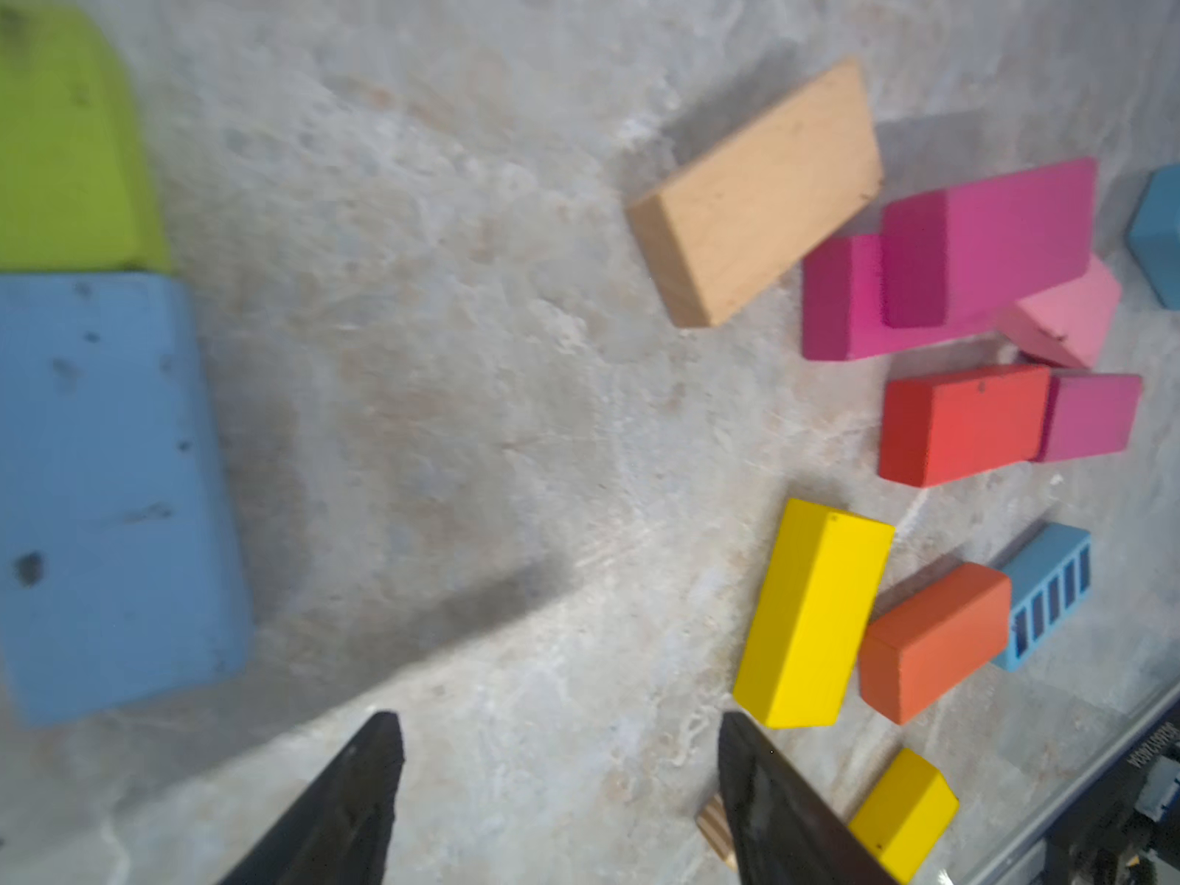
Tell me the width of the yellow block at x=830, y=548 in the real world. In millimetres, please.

33 millimetres.

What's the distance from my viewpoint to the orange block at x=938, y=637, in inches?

6.6 inches.

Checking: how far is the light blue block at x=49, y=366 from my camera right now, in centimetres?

6.7 centimetres.

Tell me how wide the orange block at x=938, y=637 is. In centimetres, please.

3.3 centimetres.

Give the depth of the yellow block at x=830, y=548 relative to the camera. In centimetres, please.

13.6 centimetres.

